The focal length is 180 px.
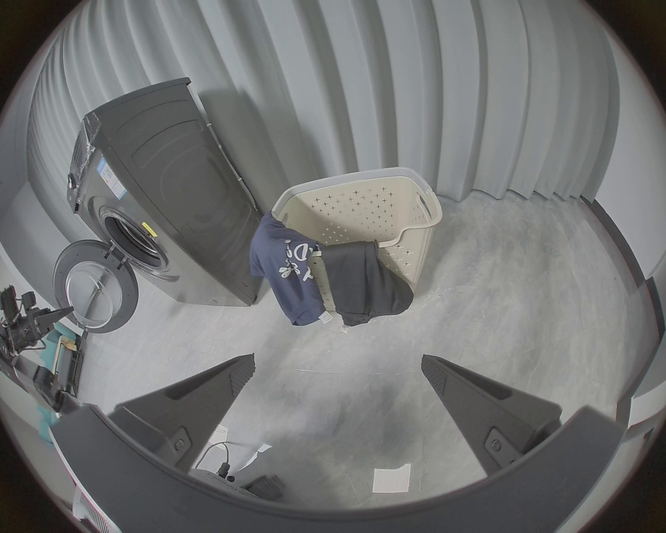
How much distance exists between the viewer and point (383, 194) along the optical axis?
504mm

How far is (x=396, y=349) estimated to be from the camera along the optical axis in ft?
1.61

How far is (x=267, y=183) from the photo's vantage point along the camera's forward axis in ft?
2.75

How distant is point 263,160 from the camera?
2.495 feet

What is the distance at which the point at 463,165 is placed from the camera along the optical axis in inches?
24.92

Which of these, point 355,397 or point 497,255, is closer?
point 355,397

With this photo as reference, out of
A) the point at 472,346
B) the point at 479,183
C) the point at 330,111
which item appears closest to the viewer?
the point at 472,346

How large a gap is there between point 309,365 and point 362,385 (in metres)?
0.18

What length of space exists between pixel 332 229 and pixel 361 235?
10.8 centimetres

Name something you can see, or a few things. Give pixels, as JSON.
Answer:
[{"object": "small white paper", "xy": [391, 478]}]

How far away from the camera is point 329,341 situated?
560 mm

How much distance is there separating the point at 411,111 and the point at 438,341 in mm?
815

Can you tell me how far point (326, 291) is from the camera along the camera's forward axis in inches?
18.17

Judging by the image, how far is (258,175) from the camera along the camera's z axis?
0.79 meters

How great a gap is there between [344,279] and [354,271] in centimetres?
3.3

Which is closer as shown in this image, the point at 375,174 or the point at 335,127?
the point at 375,174

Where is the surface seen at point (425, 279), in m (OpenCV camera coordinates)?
(0.328, 0.049, 0.603)

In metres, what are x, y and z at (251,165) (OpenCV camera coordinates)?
(-0.387, -0.473, 0.737)
